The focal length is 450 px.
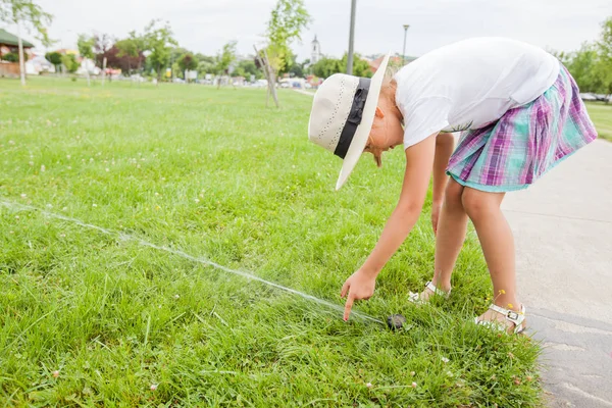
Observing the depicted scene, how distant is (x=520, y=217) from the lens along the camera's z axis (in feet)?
12.0

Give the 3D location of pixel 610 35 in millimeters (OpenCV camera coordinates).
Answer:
(19916, -11042, 29625)

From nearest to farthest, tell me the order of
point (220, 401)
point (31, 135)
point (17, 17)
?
1. point (220, 401)
2. point (31, 135)
3. point (17, 17)

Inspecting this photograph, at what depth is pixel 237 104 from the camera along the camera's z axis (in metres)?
15.8

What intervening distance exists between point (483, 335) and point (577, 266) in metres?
1.30

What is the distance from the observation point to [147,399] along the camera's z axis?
1575 mm

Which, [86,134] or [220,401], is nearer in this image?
[220,401]

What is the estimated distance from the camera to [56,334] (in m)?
1.83

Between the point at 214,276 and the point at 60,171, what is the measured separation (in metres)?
2.52

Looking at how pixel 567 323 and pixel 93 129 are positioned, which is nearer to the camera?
pixel 567 323

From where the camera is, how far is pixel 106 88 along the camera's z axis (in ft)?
88.2

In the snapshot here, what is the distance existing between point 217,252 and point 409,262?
3.70ft

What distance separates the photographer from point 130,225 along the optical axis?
3.01m

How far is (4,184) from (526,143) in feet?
13.0

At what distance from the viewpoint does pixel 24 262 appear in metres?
2.45

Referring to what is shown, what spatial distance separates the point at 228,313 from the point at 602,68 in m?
37.5

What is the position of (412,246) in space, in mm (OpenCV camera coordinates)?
(657, 261, 2791)

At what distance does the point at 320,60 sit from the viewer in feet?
228

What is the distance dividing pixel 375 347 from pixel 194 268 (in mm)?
1125

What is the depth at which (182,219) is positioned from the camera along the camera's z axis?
3.13m

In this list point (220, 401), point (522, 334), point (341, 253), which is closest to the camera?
point (220, 401)

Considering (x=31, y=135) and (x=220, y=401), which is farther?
(x=31, y=135)

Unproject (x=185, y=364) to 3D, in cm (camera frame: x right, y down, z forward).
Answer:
(-46, 62, 174)
